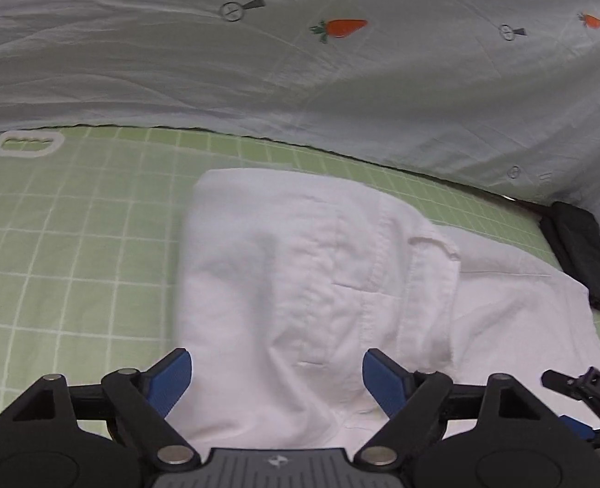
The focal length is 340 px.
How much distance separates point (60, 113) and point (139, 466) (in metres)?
0.442

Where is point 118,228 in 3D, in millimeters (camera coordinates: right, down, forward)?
(-155, -17, 271)

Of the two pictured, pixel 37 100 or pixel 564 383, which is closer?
pixel 564 383

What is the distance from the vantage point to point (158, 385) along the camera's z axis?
0.327 feet

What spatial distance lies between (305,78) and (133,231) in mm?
310

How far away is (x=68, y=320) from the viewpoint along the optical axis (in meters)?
0.203

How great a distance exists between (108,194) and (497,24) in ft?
1.882

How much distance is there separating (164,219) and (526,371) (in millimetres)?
431

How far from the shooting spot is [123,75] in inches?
13.94

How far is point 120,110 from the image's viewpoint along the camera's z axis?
0.376m

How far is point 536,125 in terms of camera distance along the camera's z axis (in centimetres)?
53.0

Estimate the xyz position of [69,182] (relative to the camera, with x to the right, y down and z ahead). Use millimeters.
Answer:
(-221, -66, 283)

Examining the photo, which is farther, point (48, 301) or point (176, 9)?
point (176, 9)

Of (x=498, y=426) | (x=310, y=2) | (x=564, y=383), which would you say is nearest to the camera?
(x=498, y=426)

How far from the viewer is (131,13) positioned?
302 millimetres

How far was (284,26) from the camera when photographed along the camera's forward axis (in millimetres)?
381

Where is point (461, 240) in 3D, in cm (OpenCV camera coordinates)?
(19.4, -0.8, 38.9)

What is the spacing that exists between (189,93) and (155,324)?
312 mm

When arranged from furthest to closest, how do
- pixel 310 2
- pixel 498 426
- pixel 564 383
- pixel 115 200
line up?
pixel 310 2
pixel 115 200
pixel 564 383
pixel 498 426

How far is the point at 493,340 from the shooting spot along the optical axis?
33.7 centimetres

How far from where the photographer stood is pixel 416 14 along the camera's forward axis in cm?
38.8

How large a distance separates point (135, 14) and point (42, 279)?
12.12 inches
